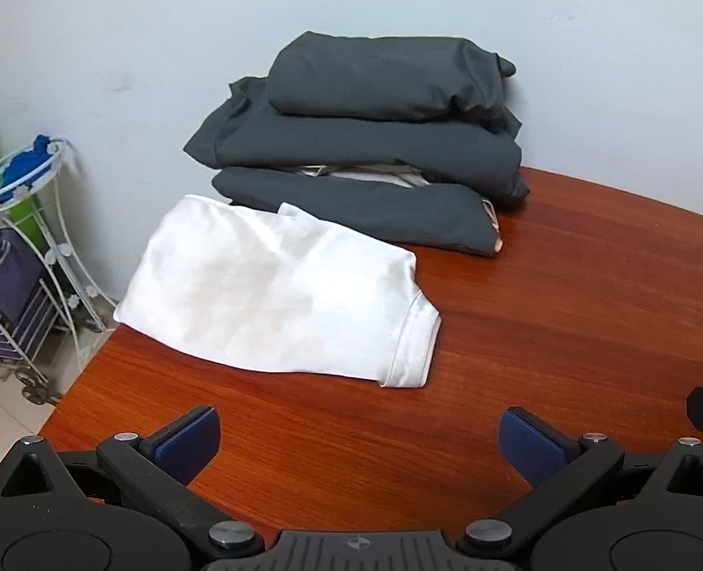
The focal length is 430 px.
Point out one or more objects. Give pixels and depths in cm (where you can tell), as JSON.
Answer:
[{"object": "wooden table", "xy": [586, 327], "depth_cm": 41.3}, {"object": "white wall", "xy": [586, 37], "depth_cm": 49.0}, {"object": "folded white shirt", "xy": [277, 293], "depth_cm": 43.3}, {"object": "white wire stand", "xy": [29, 180]}]

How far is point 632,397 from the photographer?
0.346 metres

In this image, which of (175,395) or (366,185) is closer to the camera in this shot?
(175,395)

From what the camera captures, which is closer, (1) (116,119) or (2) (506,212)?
(2) (506,212)

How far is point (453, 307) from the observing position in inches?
17.62

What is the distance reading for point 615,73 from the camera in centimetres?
50.5

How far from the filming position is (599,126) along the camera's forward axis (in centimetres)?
57.0

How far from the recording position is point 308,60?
1.691ft

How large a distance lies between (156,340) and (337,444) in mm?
228

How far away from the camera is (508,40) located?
54.1 cm

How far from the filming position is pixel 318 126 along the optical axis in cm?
52.8

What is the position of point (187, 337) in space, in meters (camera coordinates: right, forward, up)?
(-0.166, 0.422, -0.051)

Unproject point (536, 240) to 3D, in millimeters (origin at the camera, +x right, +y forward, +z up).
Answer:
(234, 522, 59)

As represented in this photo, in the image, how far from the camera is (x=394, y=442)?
0.339 m

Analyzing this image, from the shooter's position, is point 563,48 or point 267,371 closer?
point 267,371

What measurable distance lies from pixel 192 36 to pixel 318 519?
32.21 inches

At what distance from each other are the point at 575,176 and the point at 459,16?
31.7 centimetres

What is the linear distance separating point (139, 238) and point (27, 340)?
1.873ft
